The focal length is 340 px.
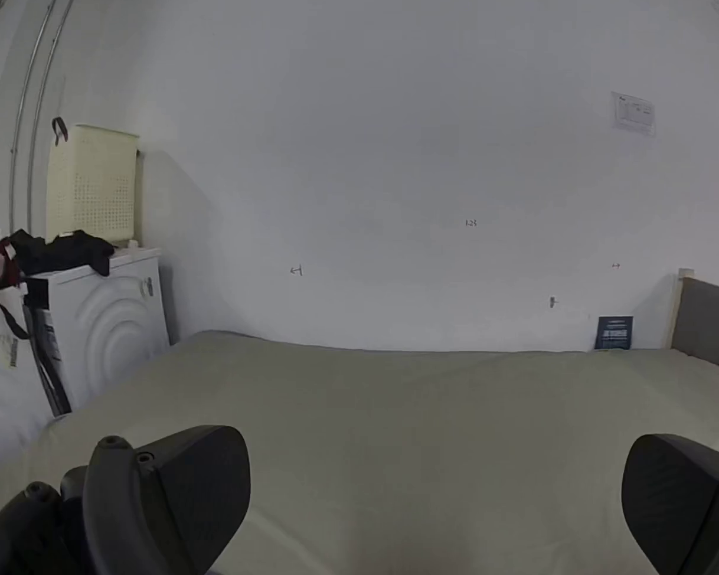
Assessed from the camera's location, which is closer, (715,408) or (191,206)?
(715,408)

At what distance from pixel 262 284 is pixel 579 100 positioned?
1415mm

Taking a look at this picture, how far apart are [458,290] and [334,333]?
0.498m

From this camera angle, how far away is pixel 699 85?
741mm

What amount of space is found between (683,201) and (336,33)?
158.3cm

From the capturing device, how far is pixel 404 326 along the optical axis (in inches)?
48.23

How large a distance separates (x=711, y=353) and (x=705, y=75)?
1297mm

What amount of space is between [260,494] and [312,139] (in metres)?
1.100

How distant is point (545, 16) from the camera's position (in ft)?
2.851

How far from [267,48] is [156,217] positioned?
0.858 metres

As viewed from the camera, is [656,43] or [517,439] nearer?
[517,439]

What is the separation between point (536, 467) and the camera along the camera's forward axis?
531 mm

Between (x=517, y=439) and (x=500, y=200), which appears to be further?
(x=500, y=200)

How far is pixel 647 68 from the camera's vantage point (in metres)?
0.806

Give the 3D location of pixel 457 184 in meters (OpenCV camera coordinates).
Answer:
(0.330, -0.361, 1.090)

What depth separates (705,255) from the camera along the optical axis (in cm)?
90.3

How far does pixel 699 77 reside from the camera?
0.730 metres

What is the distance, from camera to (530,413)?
2.341ft

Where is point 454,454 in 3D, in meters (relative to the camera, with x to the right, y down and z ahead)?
(0.178, 0.344, 0.611)

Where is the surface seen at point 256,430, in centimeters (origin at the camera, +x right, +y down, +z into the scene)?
(-24.7, 32.1, 71.3)

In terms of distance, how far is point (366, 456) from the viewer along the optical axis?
0.629 metres
